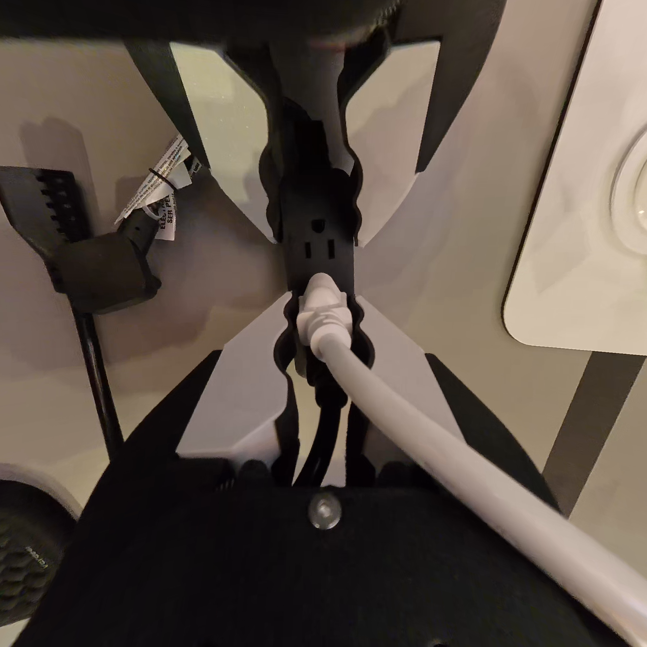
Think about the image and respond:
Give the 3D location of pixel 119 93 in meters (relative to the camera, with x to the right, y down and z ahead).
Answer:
(-0.105, -0.119, 0.140)

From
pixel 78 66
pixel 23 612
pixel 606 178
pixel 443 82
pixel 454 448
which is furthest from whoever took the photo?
pixel 23 612

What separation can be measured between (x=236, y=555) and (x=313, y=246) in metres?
0.13

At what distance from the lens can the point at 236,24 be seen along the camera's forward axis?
38 mm

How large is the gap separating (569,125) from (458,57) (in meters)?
0.14

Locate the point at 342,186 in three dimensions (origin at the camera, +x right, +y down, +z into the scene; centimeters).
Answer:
(1.0, -7.0, 13.9)

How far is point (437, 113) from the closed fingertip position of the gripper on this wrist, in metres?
0.09

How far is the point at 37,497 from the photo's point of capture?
0.665ft

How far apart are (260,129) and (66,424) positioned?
23.5 centimetres

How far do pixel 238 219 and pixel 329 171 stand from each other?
0.06m

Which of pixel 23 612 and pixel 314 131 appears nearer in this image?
pixel 314 131

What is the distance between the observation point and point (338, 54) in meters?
0.14

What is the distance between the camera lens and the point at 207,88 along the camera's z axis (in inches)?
3.32

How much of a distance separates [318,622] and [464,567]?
24 millimetres

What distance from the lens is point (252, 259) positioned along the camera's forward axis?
0.17 metres

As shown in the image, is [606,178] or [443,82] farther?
[606,178]

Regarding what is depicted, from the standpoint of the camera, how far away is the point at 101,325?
17.5 centimetres

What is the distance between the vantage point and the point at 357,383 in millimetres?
73

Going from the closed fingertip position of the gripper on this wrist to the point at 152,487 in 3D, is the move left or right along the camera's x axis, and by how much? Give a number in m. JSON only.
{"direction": "left", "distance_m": 0.036}

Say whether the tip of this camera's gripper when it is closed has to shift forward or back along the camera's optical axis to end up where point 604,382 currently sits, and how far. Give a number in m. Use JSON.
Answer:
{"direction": "forward", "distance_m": 0.063}

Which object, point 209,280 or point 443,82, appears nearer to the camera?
point 443,82

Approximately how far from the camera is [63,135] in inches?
5.67

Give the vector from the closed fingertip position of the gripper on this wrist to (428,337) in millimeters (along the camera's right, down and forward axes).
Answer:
(74, 24, 41)

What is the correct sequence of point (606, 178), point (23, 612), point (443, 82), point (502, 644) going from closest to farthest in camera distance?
point (502, 644)
point (443, 82)
point (606, 178)
point (23, 612)

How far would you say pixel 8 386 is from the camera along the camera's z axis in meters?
0.18

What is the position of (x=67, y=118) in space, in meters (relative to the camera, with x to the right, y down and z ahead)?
(-0.134, -0.107, 0.142)

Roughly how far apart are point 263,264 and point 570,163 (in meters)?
0.20
